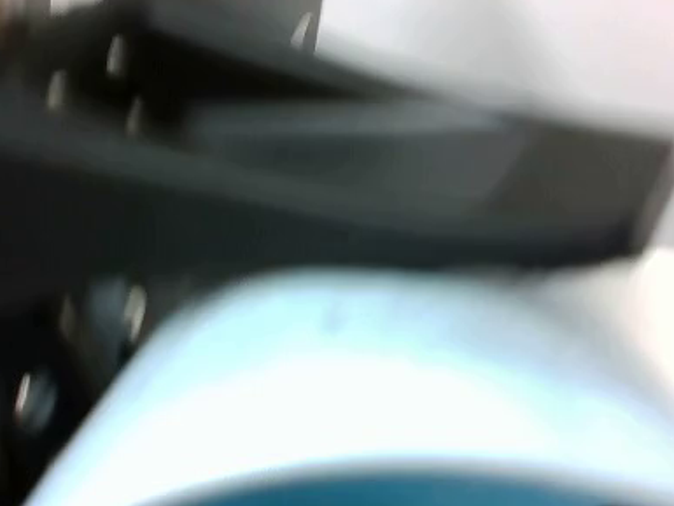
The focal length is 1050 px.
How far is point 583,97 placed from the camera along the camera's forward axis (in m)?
1.275

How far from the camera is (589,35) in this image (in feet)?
4.079

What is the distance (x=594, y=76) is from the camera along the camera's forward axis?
126.3 centimetres

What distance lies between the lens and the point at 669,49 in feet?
4.009

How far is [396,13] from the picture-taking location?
130.1 cm

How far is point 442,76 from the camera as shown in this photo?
1.297 m
